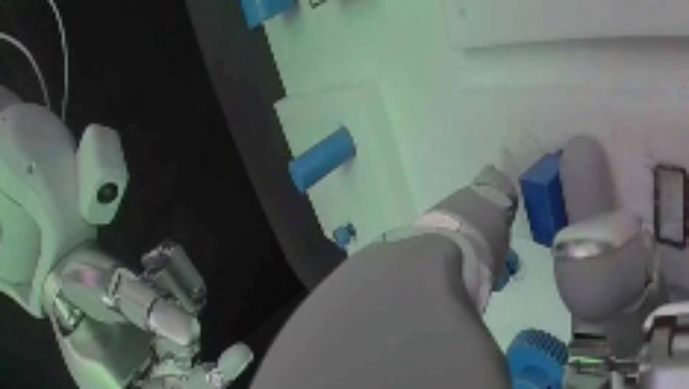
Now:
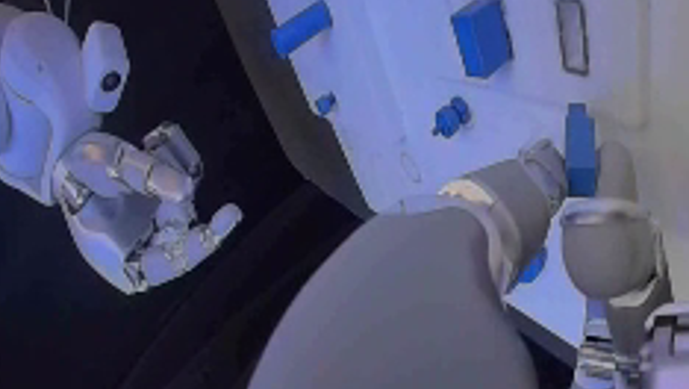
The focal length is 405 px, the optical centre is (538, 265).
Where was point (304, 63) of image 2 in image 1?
[323, 197]
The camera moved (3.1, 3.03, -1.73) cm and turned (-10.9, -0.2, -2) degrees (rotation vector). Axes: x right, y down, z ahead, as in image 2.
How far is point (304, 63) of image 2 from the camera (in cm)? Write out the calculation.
Match in image 1: (323, 197)
Lens distortion: too large to triangulate
Estimated depth: about 29.8 cm
